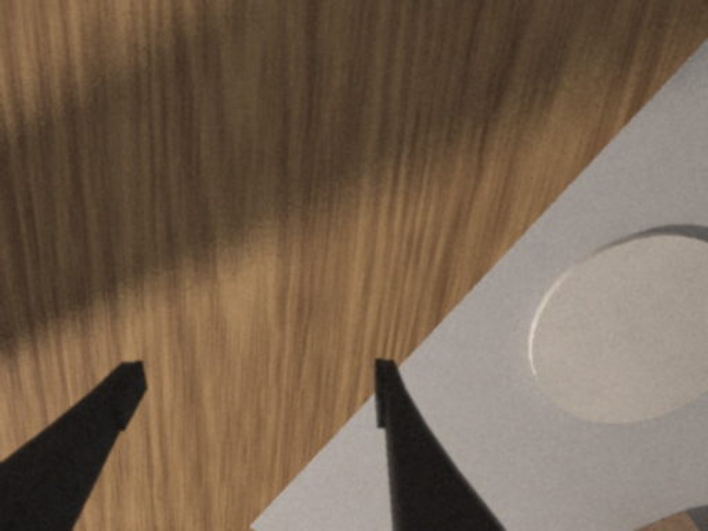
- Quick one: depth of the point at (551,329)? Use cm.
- roughly 23 cm
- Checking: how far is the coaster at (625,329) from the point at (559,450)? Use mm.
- roughly 70 mm
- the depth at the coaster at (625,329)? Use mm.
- roughly 232 mm
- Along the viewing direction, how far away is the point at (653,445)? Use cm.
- roughly 26 cm
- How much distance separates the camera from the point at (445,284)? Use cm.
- roughly 23 cm
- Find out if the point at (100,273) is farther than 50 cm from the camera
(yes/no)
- no
